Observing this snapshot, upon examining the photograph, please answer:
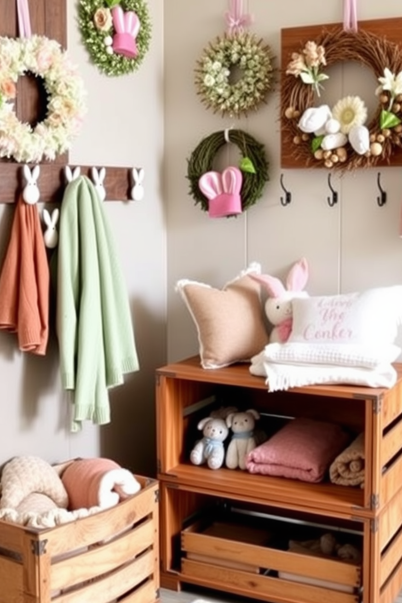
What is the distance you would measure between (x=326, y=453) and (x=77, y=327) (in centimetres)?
86

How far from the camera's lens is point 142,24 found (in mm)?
3086

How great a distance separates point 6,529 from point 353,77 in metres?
1.75

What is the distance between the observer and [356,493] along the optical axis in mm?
2710

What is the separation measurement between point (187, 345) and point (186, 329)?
6cm

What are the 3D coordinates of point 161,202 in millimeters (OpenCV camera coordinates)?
(-146, -363, 3353)

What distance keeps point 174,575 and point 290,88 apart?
1.63m

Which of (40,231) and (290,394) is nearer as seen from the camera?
(40,231)

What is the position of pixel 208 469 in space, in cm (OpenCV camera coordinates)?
(2, 54, 295)

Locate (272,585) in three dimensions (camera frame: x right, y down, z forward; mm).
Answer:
(219, 867, 2798)

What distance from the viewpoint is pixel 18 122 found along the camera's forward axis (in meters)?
2.55

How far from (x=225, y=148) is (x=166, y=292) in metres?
0.58

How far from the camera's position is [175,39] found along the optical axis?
329 centimetres

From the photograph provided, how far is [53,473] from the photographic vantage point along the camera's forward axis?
268 cm

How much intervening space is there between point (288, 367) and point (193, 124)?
41.5 inches

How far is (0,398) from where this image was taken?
265 cm

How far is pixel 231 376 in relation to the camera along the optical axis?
9.26ft

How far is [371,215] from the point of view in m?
2.99

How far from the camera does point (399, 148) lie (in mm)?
2882
